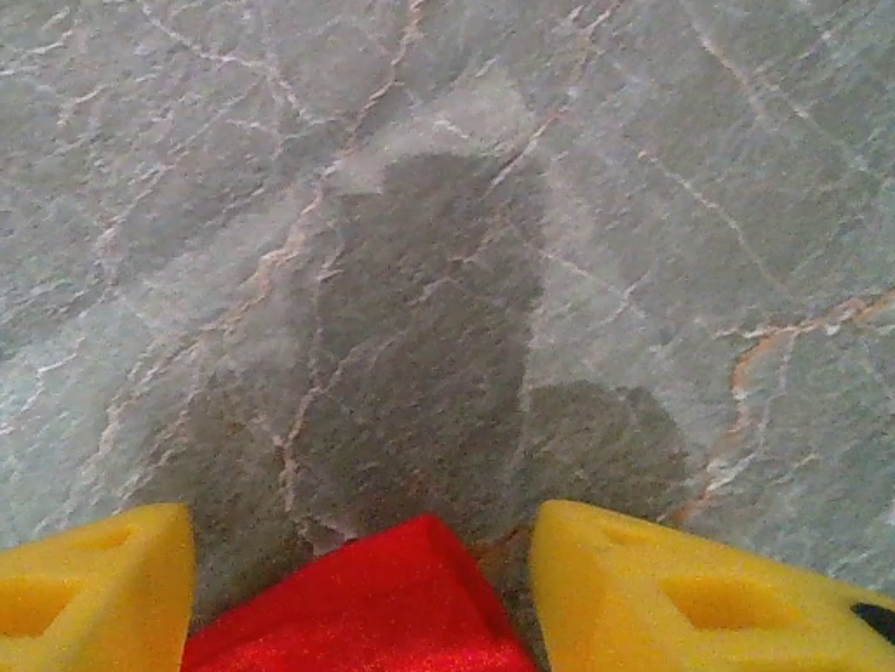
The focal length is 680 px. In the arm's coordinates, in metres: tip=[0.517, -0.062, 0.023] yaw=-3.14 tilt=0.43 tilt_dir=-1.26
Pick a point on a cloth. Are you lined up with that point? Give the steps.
Cloth: at (396, 618)
Where the gripper would land: (365, 534)
Offset right in the image: about 0.005 m
Offset up in the image: about -0.009 m
Image right, in the arm's axes = (cos(yaw), sin(yaw)) = (cos(-3.14), sin(-3.14)) = (-1.000, -0.002)
Image up, in the arm's axes = (-sin(yaw), cos(yaw)) = (0.002, -1.000)
Move = offset right * image right + offset up * image up = 0.005 * (-1.000, -0.002) + (-0.009) * (0.002, -1.000) = (-0.005, 0.009) m
Goal = tip + move = (0.517, -0.062) + (-0.005, 0.009) = (0.512, -0.053) m
Distance to move = sqrt((-0.005)^2 + 0.009^2) = 0.010 m
Lined up (within 0.02 m)? 0.010 < 0.02, so yes
